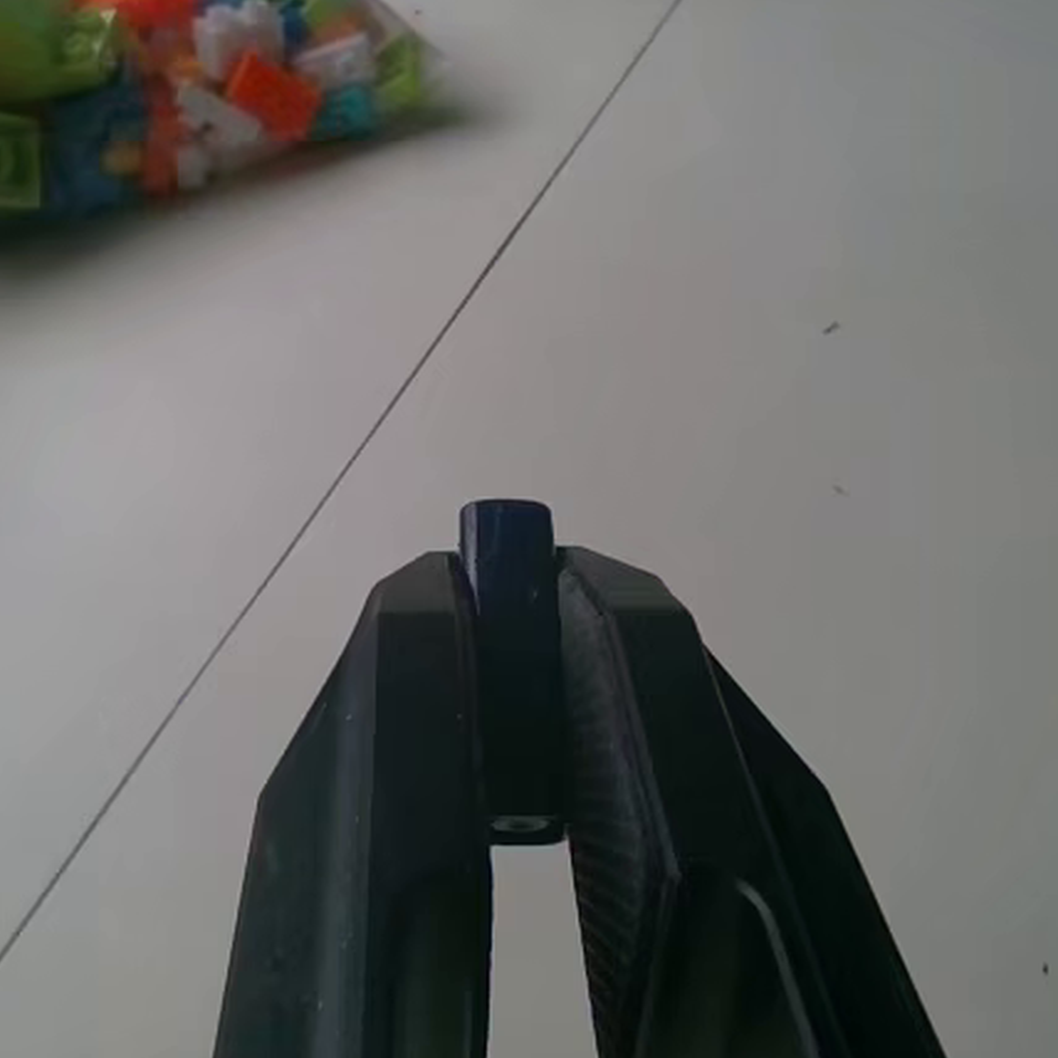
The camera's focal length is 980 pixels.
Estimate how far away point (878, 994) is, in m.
0.057
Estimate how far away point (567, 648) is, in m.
0.086
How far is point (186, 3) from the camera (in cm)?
31.4
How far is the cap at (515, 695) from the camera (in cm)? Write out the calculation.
Actual span ≈ 3.2 cm
Edge pixels: (506, 499), (522, 842)
Apparent span = √((522 − 506)² + (842 − 499)²) = 343 px
Depth = focal length × actual span ÷ apparent span = 980 × 3.2 ÷ 343 = 9.1 cm
